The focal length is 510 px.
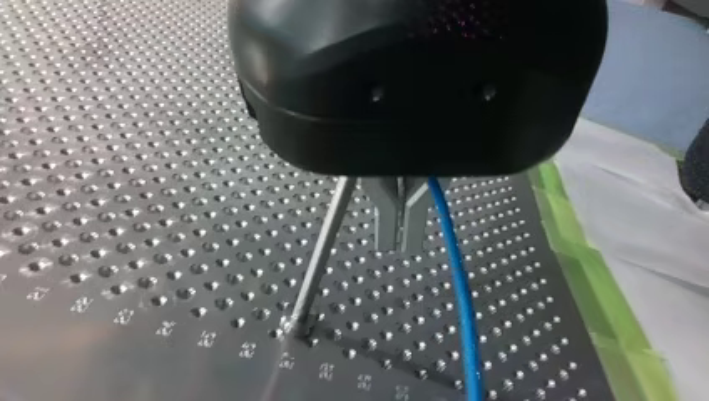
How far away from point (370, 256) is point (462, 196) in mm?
149

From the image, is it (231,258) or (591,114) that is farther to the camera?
(591,114)

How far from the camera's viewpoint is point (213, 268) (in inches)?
11.25

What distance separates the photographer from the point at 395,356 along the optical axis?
27.5cm

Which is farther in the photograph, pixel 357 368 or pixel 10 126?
pixel 10 126

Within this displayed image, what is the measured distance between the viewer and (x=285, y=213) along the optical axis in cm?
35.0

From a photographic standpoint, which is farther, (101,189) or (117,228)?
(101,189)

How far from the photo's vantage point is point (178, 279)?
27.1 cm

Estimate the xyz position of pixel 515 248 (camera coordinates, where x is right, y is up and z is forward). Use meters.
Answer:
(0.125, -0.026, 0.410)

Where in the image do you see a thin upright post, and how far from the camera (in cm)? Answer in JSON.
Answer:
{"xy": [321, 251], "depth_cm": 24.1}

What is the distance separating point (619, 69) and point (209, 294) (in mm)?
1003

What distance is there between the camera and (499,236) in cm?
41.6

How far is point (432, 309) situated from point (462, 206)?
0.478ft

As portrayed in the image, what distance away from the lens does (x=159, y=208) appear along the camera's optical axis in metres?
0.315

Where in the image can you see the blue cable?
(460, 293)

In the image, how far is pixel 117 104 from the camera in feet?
1.296

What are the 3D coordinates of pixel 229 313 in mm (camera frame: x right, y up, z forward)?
(-68, -50, 264)

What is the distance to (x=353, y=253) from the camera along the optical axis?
1.107ft

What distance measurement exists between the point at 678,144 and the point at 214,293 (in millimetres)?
906
